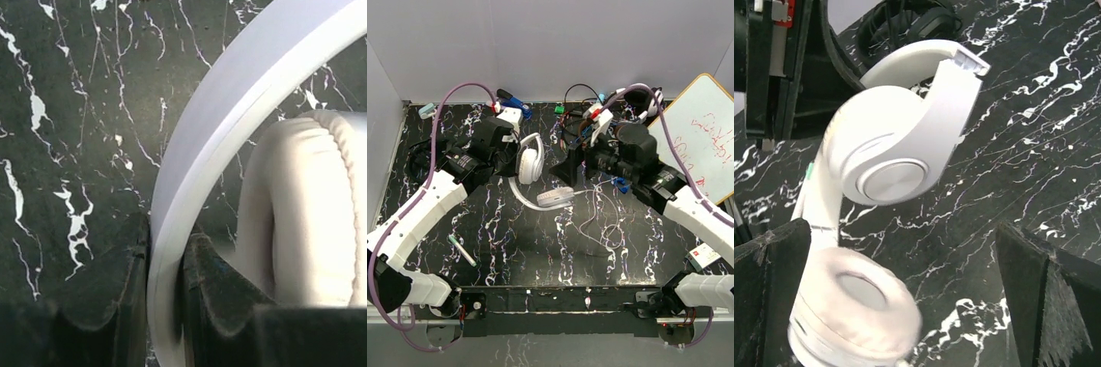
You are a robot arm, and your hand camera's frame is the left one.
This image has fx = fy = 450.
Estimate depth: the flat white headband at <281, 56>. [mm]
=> Roughly 83mm
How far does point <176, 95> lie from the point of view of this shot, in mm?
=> Roughly 362mm
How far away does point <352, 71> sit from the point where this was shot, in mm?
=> Roughly 373mm
